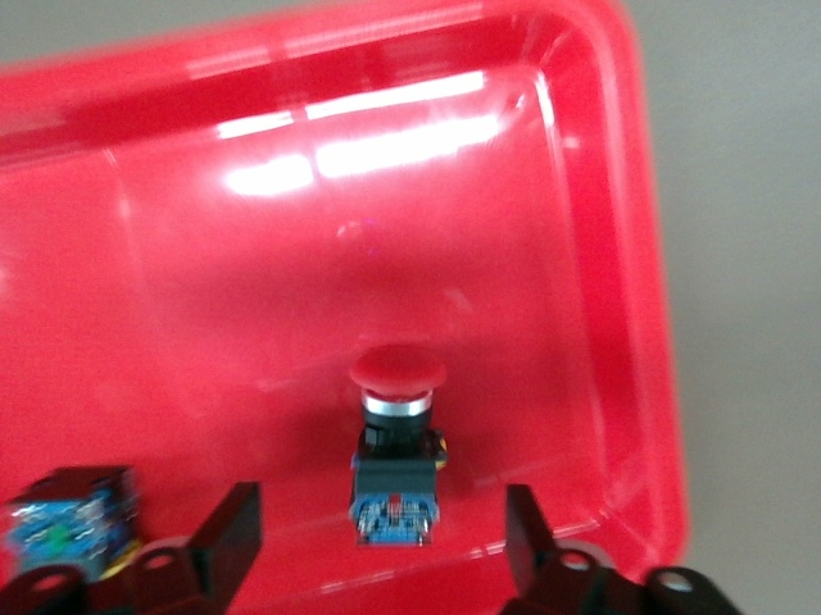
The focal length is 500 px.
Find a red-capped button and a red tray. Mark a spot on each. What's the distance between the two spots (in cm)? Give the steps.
Red-capped button: pixel (400, 372), depth ≈ 20.6 cm
Red tray: pixel (246, 204), depth ≈ 20.2 cm
Difference across the image ≈ 9.3 cm
Depth difference = 20.6 − 20.2 = 0.4 cm
Total distance = √(difference across the image² + depth difference²) = √(9.3² + 0.4²) = 9.3 cm
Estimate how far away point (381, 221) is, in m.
0.207
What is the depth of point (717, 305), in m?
0.227
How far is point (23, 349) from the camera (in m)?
0.208
